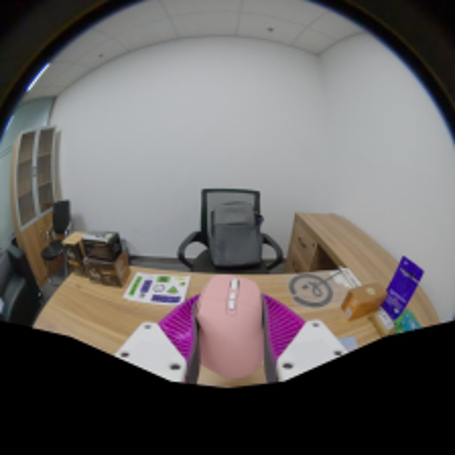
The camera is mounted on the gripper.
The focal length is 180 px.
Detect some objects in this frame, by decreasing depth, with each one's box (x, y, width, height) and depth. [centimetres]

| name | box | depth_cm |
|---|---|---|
| black office chair | [177, 189, 105, 85] | 125.6 |
| gray backpack | [209, 201, 55, 67] | 111.4 |
| wooden cabinet | [284, 213, 59, 61] | 110.2 |
| white sticker sheet | [124, 272, 67, 33] | 50.3 |
| brown cardboard box | [83, 252, 47, 34] | 46.2 |
| brown cardboard box | [341, 282, 45, 39] | 34.4 |

